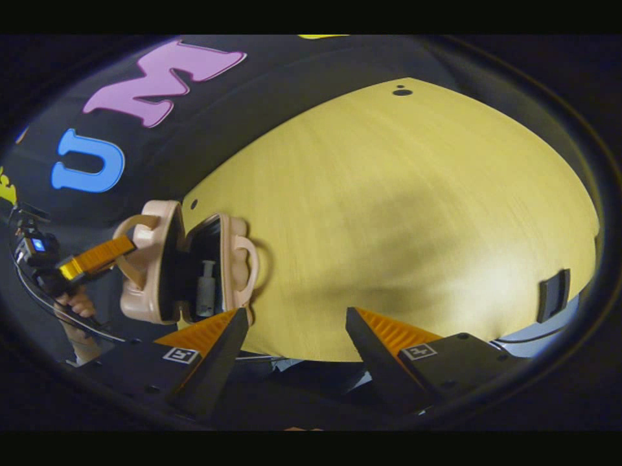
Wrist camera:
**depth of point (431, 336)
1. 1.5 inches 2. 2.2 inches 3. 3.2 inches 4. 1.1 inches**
3

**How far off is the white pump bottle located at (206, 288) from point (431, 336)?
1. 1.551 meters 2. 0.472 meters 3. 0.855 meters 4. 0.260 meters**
2

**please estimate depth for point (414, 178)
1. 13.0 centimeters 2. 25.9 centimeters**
2

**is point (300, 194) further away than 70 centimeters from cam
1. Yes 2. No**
2

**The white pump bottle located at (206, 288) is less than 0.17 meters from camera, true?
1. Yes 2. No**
2

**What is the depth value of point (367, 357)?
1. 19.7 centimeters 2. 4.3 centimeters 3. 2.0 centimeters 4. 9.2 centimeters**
4

